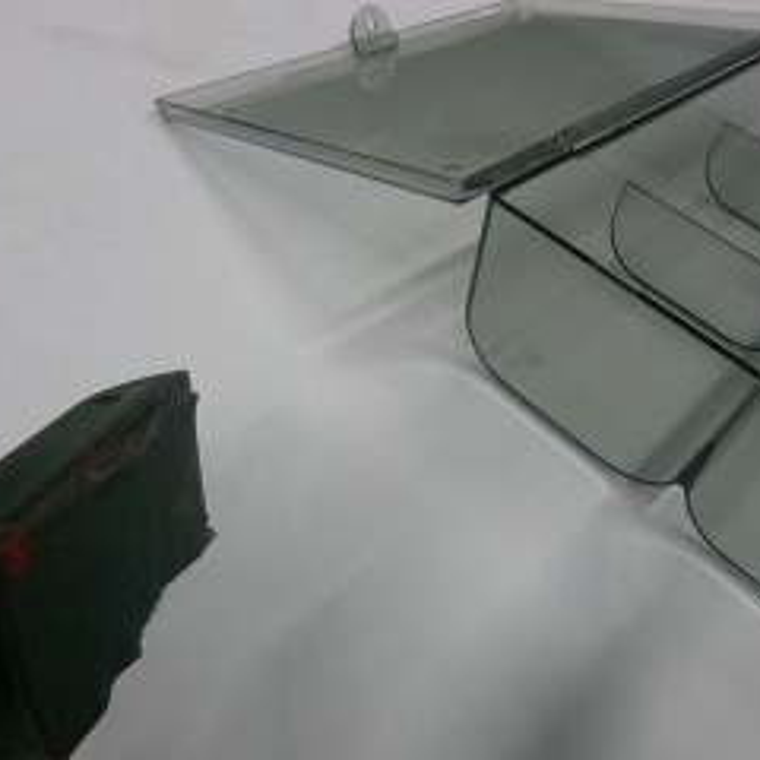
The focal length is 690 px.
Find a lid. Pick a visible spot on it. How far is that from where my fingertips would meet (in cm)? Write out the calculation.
Where the fingertips would meet: pixel (524, 419), depth ≈ 11.2 cm
Lid: pixel (441, 106), depth ≈ 24.0 cm
Forward = object depth - fingertip depth = 24.0 - 11.2 = 12.8 cm
Right of the fingertips ≈ -1.7 cm
Down from the fingertips ≈ -10.2 cm
Distance = sqrt(forward^2 + right^2 + down^2) = sqrt(12.8^2 + (-1.7)^2 + (-10.2)^2) = 16.5 cm
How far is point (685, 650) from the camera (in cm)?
12.6
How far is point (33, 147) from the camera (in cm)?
18.8
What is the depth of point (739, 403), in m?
0.117
